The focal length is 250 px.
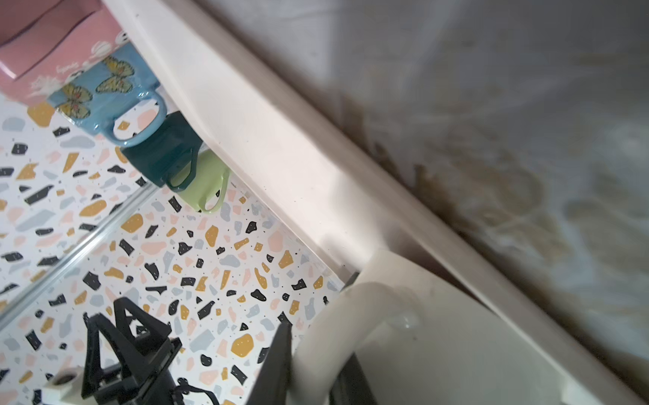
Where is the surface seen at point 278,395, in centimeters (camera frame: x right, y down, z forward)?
(-1.1, 4.3, 6.1)

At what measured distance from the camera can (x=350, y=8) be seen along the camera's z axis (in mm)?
61

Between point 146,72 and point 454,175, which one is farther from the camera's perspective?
point 146,72

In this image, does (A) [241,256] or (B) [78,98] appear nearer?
(B) [78,98]

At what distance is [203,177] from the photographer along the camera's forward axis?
0.461 metres

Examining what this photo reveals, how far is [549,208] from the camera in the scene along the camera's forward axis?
6.5 cm

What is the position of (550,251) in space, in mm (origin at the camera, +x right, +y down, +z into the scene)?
(62, 12, 74)

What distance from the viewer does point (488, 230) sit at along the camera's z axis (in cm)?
8.6

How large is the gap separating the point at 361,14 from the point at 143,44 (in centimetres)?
25.2

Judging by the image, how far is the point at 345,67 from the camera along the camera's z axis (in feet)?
0.253

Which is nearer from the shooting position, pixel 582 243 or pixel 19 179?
pixel 582 243

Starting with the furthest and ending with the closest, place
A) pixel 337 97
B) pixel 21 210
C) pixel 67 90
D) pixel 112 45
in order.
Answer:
1. pixel 21 210
2. pixel 67 90
3. pixel 112 45
4. pixel 337 97

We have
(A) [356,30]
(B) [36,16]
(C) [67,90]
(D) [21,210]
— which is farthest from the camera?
(D) [21,210]

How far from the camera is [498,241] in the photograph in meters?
0.086

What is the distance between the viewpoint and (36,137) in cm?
46.4

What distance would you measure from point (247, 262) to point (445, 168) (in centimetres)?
79.9

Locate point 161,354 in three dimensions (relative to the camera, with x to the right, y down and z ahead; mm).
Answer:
(-209, 182, 319)

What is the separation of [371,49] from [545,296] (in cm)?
9.3

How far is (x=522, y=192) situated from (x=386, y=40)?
49 millimetres

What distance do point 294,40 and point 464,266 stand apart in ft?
0.298

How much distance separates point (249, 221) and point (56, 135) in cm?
49.7

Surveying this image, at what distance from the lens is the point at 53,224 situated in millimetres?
617

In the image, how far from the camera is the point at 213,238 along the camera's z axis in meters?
0.805
